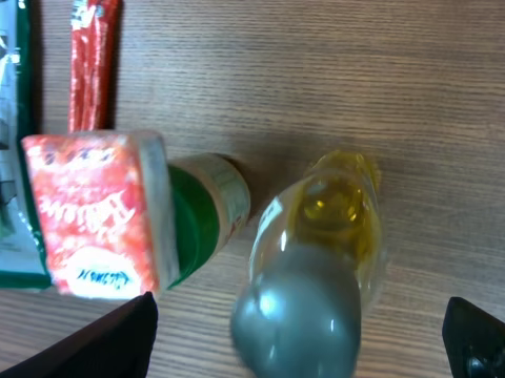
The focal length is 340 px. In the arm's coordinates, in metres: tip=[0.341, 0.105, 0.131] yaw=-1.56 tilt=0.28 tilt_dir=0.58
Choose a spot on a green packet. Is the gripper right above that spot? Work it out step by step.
Green packet: at (4, 258)
Where the gripper would land: (298, 313)
Offset right in the image ≈ -0.276 m
Offset up in the image ≈ -0.063 m (as if seen from straight overhead; perspective puts the point's pixel above the landing spot)
Image right, in the arm's axes = (cos(yaw), sin(yaw)) = (cos(-1.56), sin(-1.56)) = (0.011, -1.000)
Image up, in the arm's axes = (-sin(yaw), cos(yaw)) = (1.000, 0.011)
Move = offset right × image right + offset up × image up = -0.276 × (0.011, -1.000) + (-0.063) × (1.000, 0.011) = (-0.066, 0.275) m
Goal = tip + move = (0.341, 0.105) + (-0.066, 0.275) = (0.275, 0.380) m
Distance to move = √((-0.066)² + 0.275²) = 0.283 m
Lined up (within 0.02 m)? 0.283 ≥ 0.02, so no
